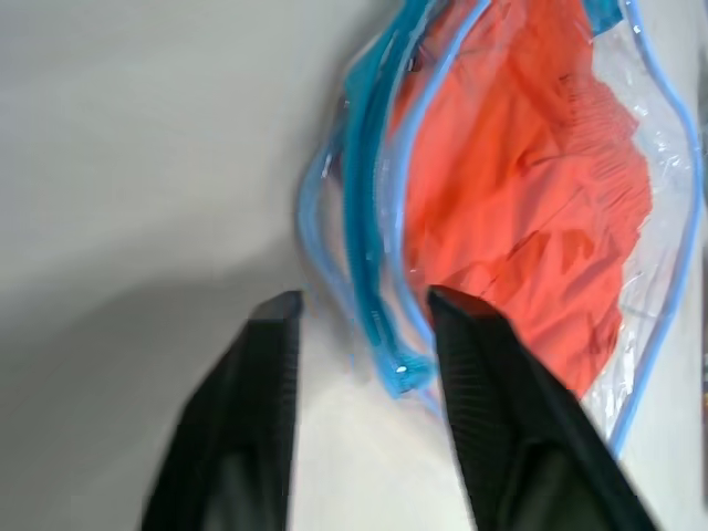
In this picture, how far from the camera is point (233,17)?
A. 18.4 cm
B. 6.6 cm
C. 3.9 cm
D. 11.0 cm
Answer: D
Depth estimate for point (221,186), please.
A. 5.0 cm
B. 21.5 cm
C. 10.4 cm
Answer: C
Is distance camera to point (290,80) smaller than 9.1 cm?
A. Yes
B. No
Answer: B
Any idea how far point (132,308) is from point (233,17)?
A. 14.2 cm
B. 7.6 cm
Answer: B
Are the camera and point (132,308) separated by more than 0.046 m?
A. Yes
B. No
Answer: A
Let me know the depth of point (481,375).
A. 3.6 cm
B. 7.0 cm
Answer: B
